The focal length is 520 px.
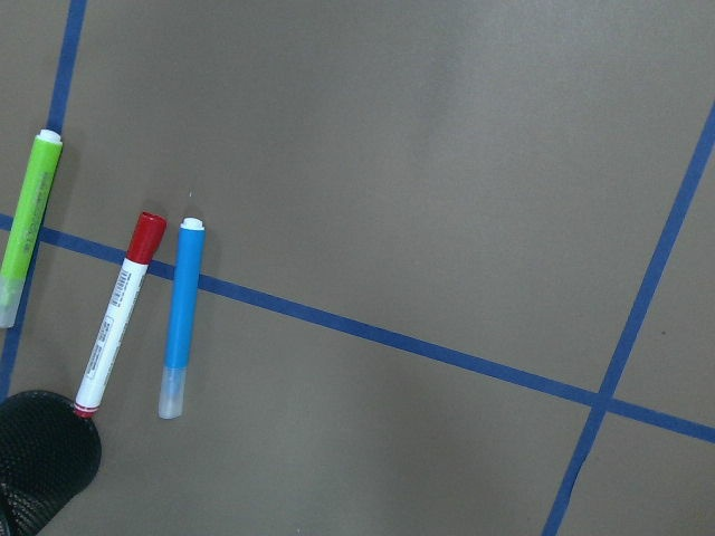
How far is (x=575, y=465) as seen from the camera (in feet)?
1.15

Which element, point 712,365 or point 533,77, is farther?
point 712,365

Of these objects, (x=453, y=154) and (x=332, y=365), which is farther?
(x=332, y=365)

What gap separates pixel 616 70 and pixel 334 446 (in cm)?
30.2

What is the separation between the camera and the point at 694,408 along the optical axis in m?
0.34

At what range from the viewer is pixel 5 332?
0.35m

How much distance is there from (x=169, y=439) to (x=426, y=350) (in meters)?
0.19

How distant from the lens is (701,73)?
1.027 ft

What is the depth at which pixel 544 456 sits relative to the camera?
13.82 inches

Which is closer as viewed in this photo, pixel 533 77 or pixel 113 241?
pixel 533 77

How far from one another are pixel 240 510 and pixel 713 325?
343 millimetres

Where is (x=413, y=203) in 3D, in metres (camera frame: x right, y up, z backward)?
(0.036, 0.040, -0.330)

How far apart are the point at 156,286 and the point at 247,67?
154 millimetres

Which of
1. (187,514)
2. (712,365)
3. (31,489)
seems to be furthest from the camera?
(187,514)

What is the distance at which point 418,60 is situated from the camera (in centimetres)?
31.7

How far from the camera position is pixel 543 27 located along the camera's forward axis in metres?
0.31

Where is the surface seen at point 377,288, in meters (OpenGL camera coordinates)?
(0.013, -0.015, -0.338)

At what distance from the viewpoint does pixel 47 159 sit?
32.4 centimetres

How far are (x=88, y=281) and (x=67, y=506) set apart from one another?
0.17 metres

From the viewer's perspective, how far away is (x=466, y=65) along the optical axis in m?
0.32

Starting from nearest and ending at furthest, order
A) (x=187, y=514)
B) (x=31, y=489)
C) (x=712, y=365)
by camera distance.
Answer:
(x=31, y=489) < (x=712, y=365) < (x=187, y=514)

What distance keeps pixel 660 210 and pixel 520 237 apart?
0.09 meters

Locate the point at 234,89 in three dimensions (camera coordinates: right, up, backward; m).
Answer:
(-0.078, 0.111, -0.324)
